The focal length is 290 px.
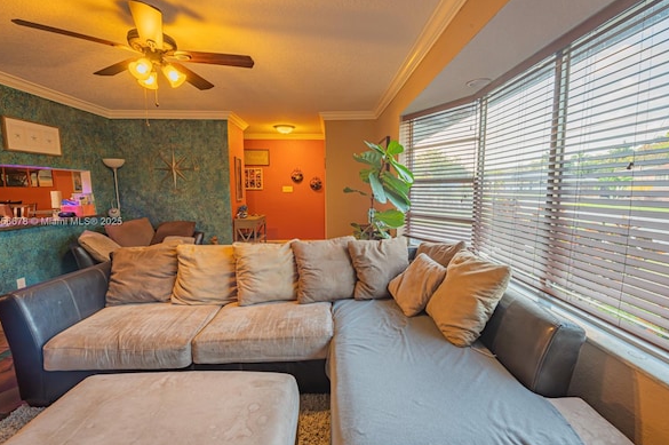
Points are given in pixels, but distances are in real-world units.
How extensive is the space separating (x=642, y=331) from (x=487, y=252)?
1279mm

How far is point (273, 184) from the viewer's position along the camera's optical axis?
631 centimetres

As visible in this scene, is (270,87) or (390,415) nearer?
(390,415)

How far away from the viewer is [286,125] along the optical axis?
5154 millimetres

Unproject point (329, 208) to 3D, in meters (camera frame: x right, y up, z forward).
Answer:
(-0.07, 0.22, 4.64)

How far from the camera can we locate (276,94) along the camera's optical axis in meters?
3.57

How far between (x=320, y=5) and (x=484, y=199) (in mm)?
1938

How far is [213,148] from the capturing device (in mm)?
4546

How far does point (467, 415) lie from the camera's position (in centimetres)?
100

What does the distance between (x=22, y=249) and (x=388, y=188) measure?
12.6 feet

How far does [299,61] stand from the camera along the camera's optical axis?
8.59 ft

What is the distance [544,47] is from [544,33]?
21 centimetres

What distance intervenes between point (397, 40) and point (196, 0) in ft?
4.69

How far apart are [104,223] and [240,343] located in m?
3.79

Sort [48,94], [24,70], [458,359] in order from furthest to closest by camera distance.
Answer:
[48,94] > [24,70] > [458,359]

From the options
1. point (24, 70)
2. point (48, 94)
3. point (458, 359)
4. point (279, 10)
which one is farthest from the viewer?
point (48, 94)

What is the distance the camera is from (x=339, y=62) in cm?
264

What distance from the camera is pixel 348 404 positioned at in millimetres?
1083

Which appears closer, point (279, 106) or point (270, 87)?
point (270, 87)

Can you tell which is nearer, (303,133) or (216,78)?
(216,78)

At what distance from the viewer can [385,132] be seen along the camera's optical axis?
153 inches

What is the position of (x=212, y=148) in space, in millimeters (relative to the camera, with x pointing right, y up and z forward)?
(-1912, 1167, 4543)

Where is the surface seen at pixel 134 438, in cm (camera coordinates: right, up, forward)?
(-67, -73, 98)
